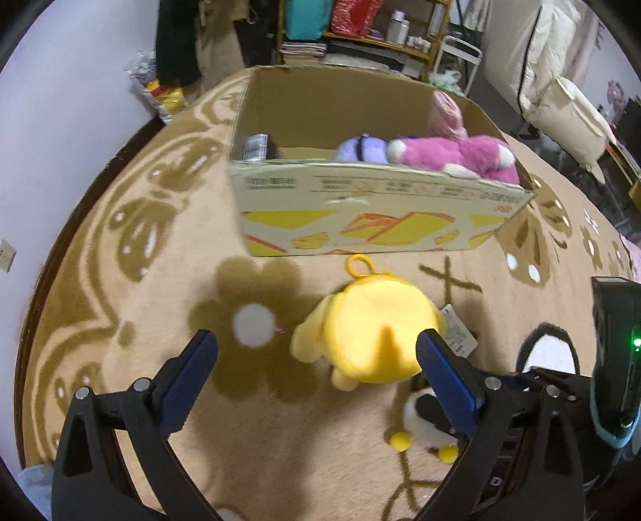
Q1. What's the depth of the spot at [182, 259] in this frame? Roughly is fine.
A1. Maybe 20 cm.

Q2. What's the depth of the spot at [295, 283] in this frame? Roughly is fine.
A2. Maybe 20 cm.

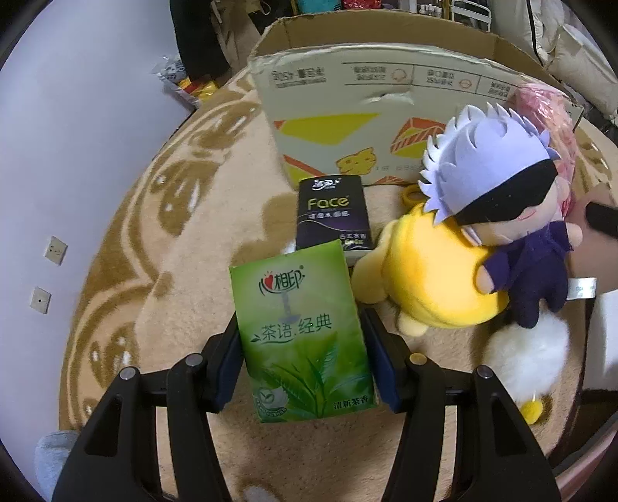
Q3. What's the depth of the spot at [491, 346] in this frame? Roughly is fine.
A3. Maybe 10 cm.

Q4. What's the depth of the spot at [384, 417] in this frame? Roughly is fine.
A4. Maybe 11 cm.

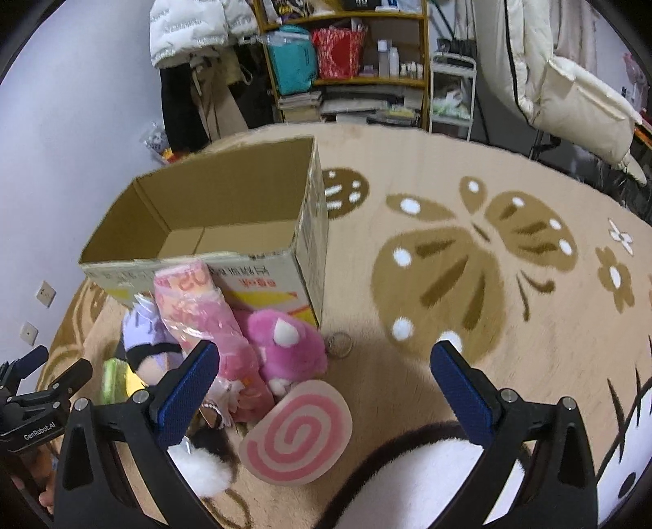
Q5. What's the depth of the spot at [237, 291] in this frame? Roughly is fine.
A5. Maybe 17 cm.

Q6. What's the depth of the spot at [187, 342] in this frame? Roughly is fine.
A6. Maybe 14 cm.

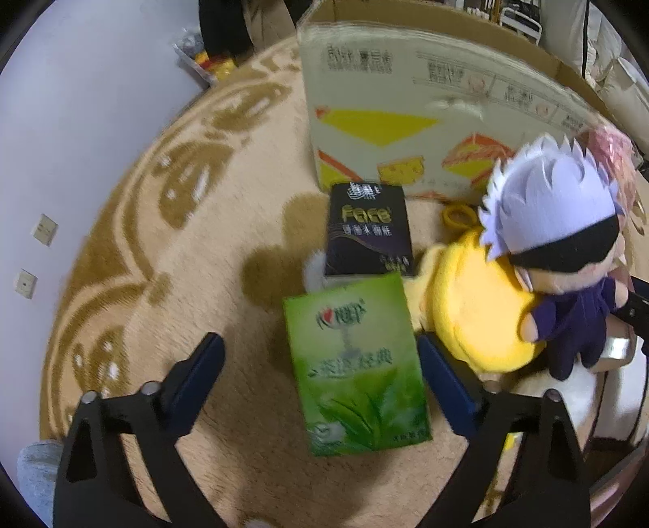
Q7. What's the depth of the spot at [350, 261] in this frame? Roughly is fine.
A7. Maybe 12 cm.

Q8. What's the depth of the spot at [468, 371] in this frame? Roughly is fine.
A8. Maybe 7 cm.

